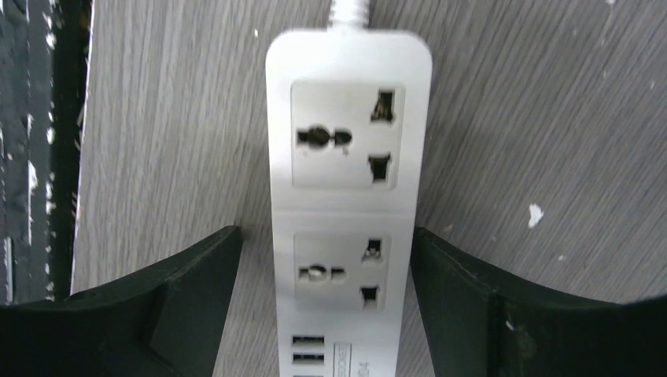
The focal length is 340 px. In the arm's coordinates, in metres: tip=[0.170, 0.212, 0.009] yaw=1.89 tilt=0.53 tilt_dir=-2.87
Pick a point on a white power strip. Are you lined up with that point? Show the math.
White power strip: pixel (347, 118)
Where the gripper would land: (322, 233)
Gap right in the picture ~ 0.007 m
Gap up in the picture ~ 0.053 m
Picture right, in the arm's axes = (cos(yaw), sin(yaw)) = (cos(1.89), sin(1.89)) = (-0.314, 0.949)
Picture up, in the arm's axes = (-sin(yaw), cos(yaw)) = (-0.949, -0.314)
Move = gap right * picture right + gap up * picture up = 0.007 * (-0.314, 0.949) + 0.053 * (-0.949, -0.314) = (-0.052, -0.010) m
Goal = tip + move = (0.170, 0.212) + (-0.052, -0.010) = (0.118, 0.202) m
Distance to move = sqrt((-0.052)**2 + (-0.010)**2) = 0.053 m
Lined up (within 0.02 m)? 0.053 >= 0.02, so no
